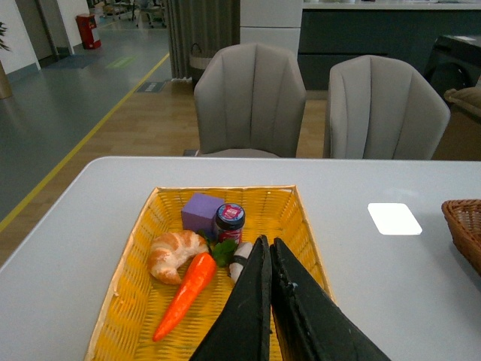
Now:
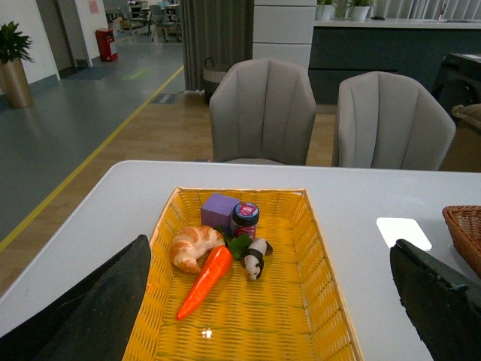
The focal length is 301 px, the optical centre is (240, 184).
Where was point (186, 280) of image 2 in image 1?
[166, 293]
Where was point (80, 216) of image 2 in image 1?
[52, 221]
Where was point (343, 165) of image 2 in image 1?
[334, 154]
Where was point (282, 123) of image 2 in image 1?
[271, 112]
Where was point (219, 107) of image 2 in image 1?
[204, 96]
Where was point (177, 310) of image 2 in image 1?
[155, 329]
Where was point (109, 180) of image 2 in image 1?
[85, 179]
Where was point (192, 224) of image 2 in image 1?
[173, 227]
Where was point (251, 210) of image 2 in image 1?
[236, 212]
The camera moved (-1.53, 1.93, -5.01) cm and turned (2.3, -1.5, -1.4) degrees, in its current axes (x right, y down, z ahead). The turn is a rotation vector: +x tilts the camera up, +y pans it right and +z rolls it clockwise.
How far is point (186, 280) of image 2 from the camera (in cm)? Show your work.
Match in image 1: (166, 293)
Lens distortion: small
Without the rotation = (166, 293) rotated by (-2.3, 1.5, 1.4) degrees = (170, 304)
Parallax in y = 304 - 280 = 24 px
Pixels from centre = 304 - 184 = 120 px
Depth = (focal length * move down - pixels from centre * move ahead) / parallax = (301 * 1.93 - 120 * (-5.01)) / 24 = (580.93 - (-601.2)) / 24 = 1182.13 / 24 = 49.3 cm
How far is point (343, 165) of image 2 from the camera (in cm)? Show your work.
Match in image 1: (334, 154)
Lens distortion: small
Without the rotation = (334, 154) rotated by (-2.3, 1.5, 1.4) degrees = (343, 168)
Parallax in y = 168 - 165 = 3 px, too small to triangulate
Depth ~ 106.2 cm
